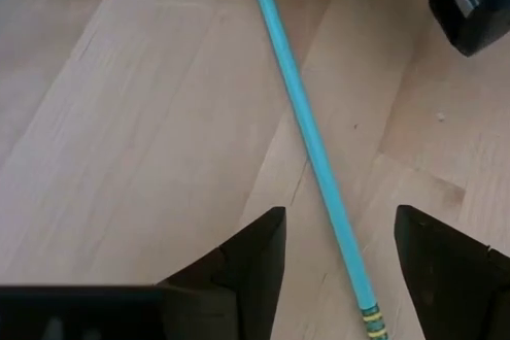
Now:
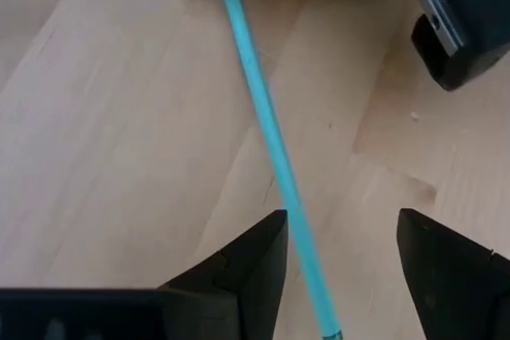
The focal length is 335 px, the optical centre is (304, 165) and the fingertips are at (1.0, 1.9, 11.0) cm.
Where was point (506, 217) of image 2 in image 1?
out of view
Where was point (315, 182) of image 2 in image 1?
[342, 184]
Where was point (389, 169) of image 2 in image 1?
[416, 170]
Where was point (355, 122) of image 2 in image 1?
[382, 122]
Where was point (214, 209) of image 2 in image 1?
[242, 212]
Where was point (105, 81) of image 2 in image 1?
[138, 88]
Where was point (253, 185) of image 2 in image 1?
[281, 188]
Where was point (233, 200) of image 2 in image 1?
[261, 203]
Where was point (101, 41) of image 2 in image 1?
[134, 49]
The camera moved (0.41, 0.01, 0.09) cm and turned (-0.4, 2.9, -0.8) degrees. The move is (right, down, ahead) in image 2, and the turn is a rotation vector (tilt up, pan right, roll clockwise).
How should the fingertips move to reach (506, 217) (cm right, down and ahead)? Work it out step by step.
In image 1: out of view, so can't triangulate
Depth by eye ≈ 16.7 cm
Right of the camera = (x − centre x) × depth / focal length = (506 − 304) × 16.7 / 335 = 10.1 cm
Down from the camera = (y − centre y) × depth / focal length = (217 − 165) × 16.7 / 335 = 2.6 cm
Offset = (right, down, depth) − fingertips = (10.1, 2.6, 16.7) − (1.0, 1.9, 11.0) = (9.1, 0.7, 5.7) cm
Is that point where the fingertips would close? no
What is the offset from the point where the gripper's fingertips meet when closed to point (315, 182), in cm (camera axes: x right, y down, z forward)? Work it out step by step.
In image 1: (342, 184)
Lens distortion: small, but the shift is too small to rely on once the turn is undone
Depth by eye ≈ 14.7 cm
Right of the camera = (x − centre x) × depth / focal length = (315 − 304) × 14.7 / 335 = 0.5 cm
Down from the camera = (y − centre y) × depth / focal length = (182 − 165) × 14.7 / 335 = 0.7 cm
Offset = (right, down, depth) − fingertips = (0.5, 0.7, 14.7) − (1.0, 1.9, 11.0) = (-0.5, -1.2, 3.7) cm
Is that point where the fingertips would close? no
